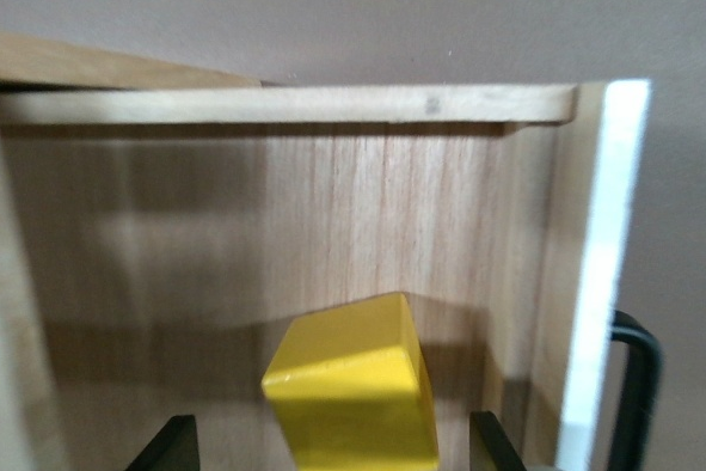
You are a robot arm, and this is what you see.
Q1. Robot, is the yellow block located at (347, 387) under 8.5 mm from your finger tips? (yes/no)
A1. no

